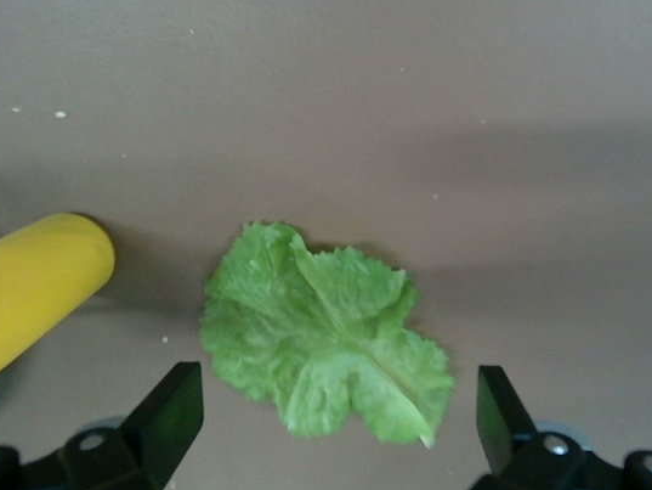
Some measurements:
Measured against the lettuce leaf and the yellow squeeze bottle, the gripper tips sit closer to the lettuce leaf.
